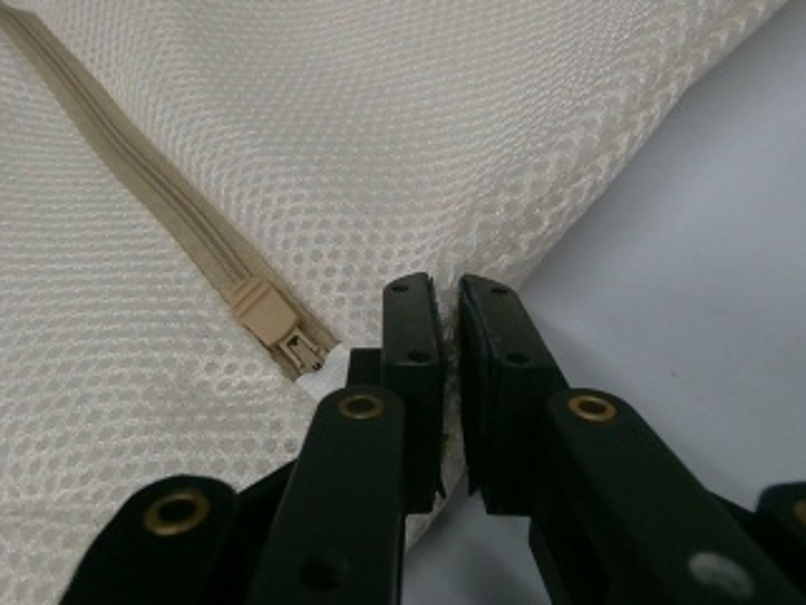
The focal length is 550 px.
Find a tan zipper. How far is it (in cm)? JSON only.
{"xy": [270, 308], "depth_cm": 11.6}
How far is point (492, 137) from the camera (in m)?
0.131
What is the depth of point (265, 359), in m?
0.110
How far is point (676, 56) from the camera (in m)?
0.113
